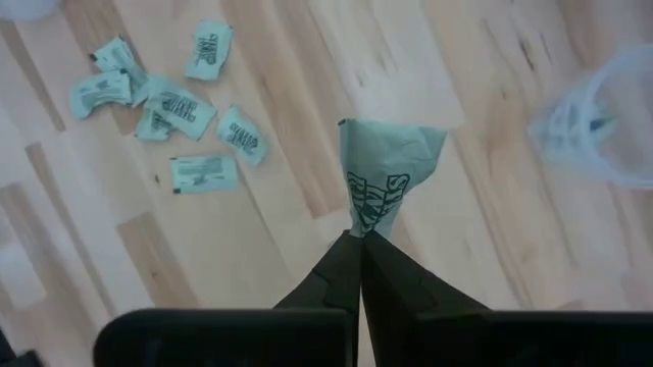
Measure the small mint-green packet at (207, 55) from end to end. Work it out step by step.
Real size: about 5.3 cm
Endpoints: (202, 78), (216, 23)
Size in pixels = sqrt((216 - 202)^2 + (78 - 23)^2) = 57 px
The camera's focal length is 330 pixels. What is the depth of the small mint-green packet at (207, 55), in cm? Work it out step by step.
Depth = focal length * real size / size in pixels = 330 * 5.3 / 57 = 30.7 cm
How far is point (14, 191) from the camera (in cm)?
30.5
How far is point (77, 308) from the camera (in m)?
0.313
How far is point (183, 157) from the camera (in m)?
0.307
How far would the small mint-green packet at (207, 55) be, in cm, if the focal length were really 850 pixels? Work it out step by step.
Depth = focal length * real size / size in pixels = 850 * 5.3 / 57 = 79.0 cm
